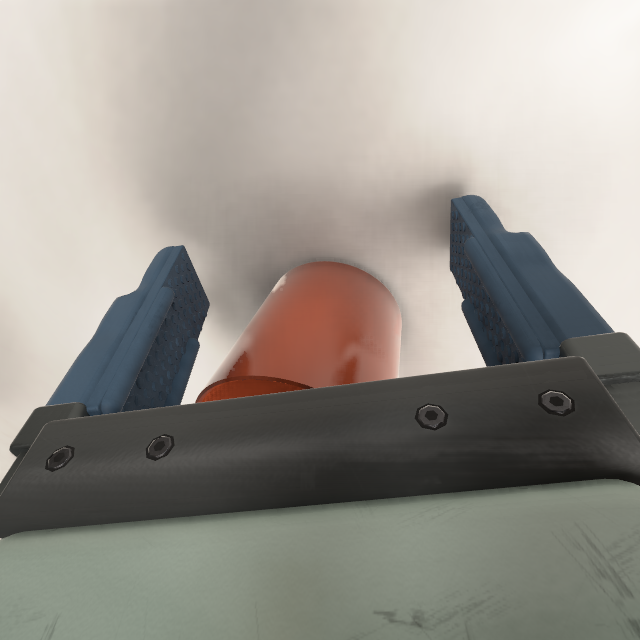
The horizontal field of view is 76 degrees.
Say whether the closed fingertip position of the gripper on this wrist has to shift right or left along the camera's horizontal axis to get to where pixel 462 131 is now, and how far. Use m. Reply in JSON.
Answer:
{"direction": "right", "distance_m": 0.048}

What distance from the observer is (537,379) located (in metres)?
0.063

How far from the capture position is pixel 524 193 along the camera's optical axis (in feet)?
0.472

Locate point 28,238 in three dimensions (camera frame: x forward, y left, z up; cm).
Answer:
(22.5, 16.1, 4.5)

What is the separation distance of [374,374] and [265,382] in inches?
2.86

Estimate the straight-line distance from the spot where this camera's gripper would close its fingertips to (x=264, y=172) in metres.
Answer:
0.043

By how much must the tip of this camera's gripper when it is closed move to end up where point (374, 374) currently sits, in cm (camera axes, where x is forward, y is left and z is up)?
(-0.9, -1.9, -4.3)

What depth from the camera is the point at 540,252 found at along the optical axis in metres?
0.104

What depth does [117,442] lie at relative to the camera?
6.8 cm

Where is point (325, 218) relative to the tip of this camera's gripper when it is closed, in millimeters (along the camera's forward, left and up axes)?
(19, -3, 19)

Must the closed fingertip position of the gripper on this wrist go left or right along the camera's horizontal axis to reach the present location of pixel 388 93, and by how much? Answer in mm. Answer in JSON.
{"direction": "right", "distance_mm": 23}

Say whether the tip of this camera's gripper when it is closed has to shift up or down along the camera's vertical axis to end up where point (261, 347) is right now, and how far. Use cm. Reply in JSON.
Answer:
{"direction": "down", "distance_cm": 3.3}

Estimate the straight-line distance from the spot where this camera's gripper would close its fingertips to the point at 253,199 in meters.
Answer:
0.045

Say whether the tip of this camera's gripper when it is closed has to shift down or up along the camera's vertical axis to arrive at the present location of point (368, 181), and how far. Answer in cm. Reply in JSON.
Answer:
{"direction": "up", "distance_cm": 2.9}

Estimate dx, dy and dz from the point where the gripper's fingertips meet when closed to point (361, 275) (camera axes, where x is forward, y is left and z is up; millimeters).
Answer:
(25, -18, -5)

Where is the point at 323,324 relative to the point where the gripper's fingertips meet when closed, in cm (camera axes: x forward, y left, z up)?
(-0.5, -0.1, -2.5)

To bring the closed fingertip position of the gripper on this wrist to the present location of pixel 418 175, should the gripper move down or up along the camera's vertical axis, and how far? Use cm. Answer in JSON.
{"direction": "up", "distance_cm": 2.9}

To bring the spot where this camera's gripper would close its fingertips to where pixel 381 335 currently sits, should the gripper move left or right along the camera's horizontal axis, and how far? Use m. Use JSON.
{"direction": "right", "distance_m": 0.024}

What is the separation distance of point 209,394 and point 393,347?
7.5cm

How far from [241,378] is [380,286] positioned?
7.9 cm
